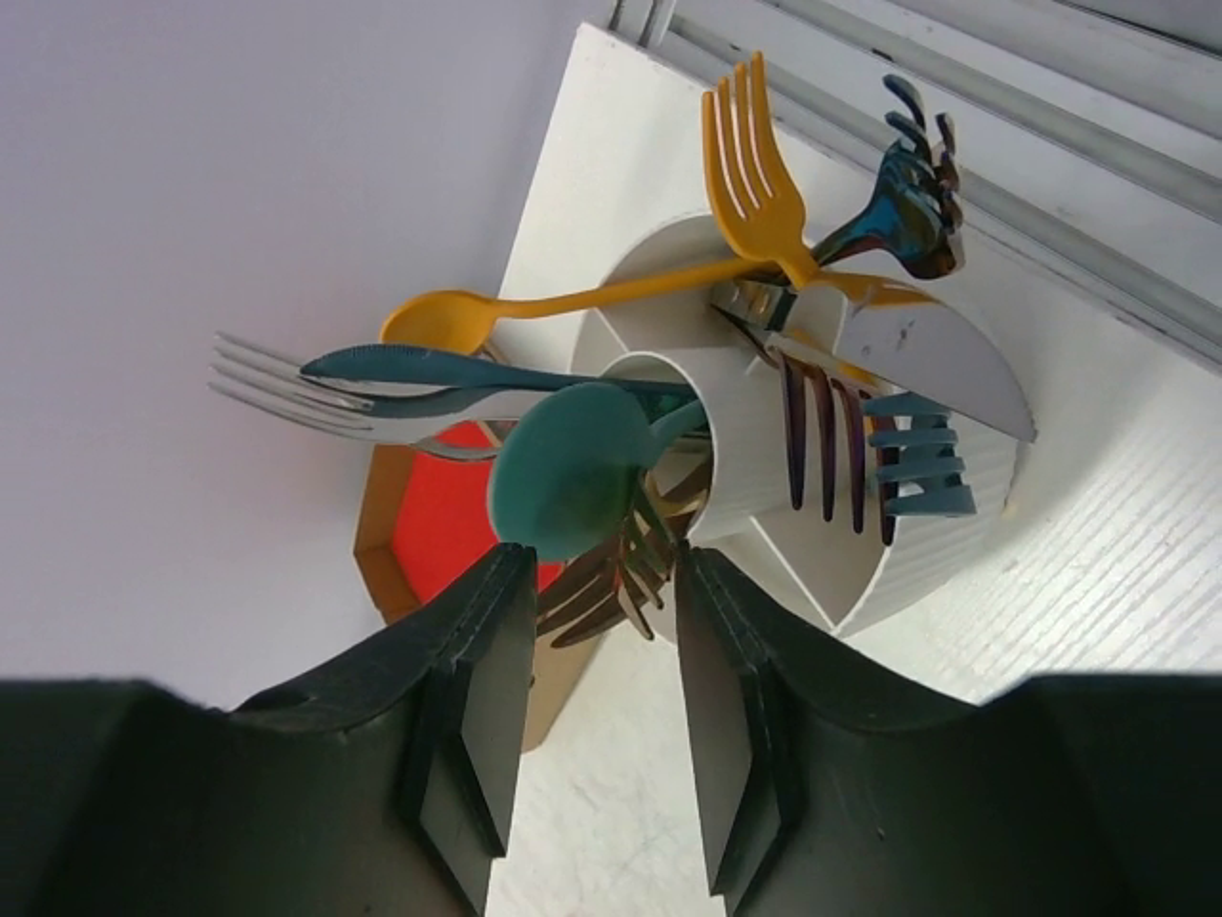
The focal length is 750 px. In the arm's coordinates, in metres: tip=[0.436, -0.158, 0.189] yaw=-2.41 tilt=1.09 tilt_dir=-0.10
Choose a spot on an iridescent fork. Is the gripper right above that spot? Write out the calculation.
Iridescent fork: at (640, 545)
Going straight down, the gripper lands at: (1012, 462)
Gap right in the picture ≈ -0.019 m
Gap up in the picture ≈ -0.007 m
Picture right, in the arm's axes = (cos(yaw), sin(yaw)) = (cos(-2.41), sin(-2.41)) = (-0.744, -0.668)
Picture up, in the arm's axes = (-sin(yaw), cos(yaw)) = (0.668, -0.744)
Move = gap right × picture right + gap up × picture up = -0.019 × (-0.744, -0.668) + (-0.007) × (0.668, -0.744) = (0.009, 0.018) m
Target = tip + move = (0.436, -0.158) + (0.009, 0.018) = (0.445, -0.140) m
Length of the move = √(0.009² + 0.018²) = 0.02012 m
Lined up (within 0.02 m)? 0.02012 ≥ 0.02, so no
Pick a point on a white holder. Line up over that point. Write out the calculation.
White holder: at (917, 562)
Going straight down, the gripper lands at: (1012, 462)
Gap right in the picture ≈ 0.007 m, after correcting for the viewing angle (in raw pixels, the point is left of the landing spot)
Gap up in the picture ≈ -0.021 m
Picture right, in the arm's axes = (cos(yaw), sin(yaw)) = (cos(-2.41), sin(-2.41)) = (-0.744, -0.668)
Picture up, in the arm's axes = (-sin(yaw), cos(yaw)) = (0.668, -0.744)
Move = gap right × picture right + gap up × picture up = 0.007 × (-0.744, -0.668) + (-0.021) × (0.668, -0.744) = (-0.019, 0.011) m
Target = tip + move = (0.436, -0.158) + (-0.019, 0.011) = (0.417, -0.147) m
Length of the move = √((-0.019)² + 0.011²) = 0.022 m
Lined up already (within 0.02 m)? 0.022 ≥ 0.02, so no
